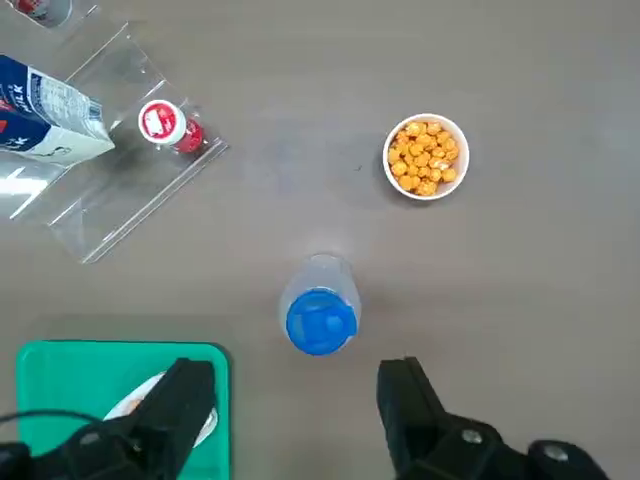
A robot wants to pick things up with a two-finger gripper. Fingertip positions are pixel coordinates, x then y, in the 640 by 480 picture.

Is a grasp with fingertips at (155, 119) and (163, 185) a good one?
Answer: No

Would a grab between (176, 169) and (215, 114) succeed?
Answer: No

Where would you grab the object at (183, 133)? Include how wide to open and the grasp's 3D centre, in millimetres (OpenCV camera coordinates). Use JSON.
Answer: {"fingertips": [[157, 151], [182, 101]], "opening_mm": 75, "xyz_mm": [-204, -156, 512]}

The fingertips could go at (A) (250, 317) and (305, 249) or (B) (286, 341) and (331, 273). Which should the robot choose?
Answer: B

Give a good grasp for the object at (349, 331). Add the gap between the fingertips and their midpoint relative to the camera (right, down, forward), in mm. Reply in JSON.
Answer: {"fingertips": [[276, 304], [364, 316]], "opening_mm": 90, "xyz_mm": [-3, 67, 391]}

